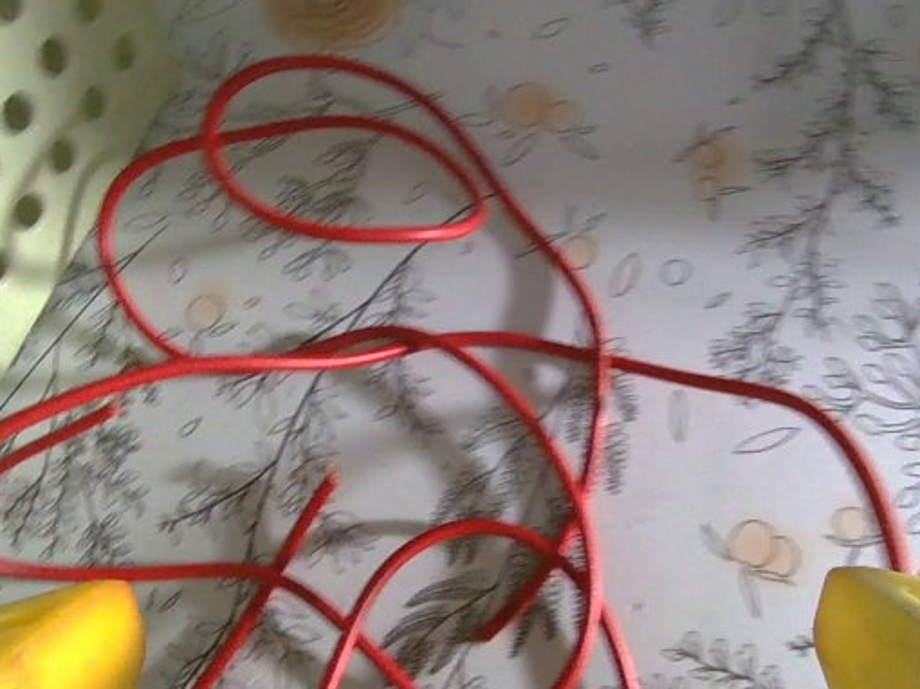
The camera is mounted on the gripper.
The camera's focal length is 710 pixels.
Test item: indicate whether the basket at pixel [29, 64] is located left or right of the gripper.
The side of the gripper that the basket at pixel [29, 64] is on is the left.

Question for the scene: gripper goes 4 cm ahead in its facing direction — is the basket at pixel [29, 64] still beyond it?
yes

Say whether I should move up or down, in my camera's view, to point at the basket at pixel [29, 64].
To be aimed dead at the basket at pixel [29, 64], I should move in my camera view up.

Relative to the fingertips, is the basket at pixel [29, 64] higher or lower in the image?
In the image, the basket at pixel [29, 64] appears higher than the fingertips.

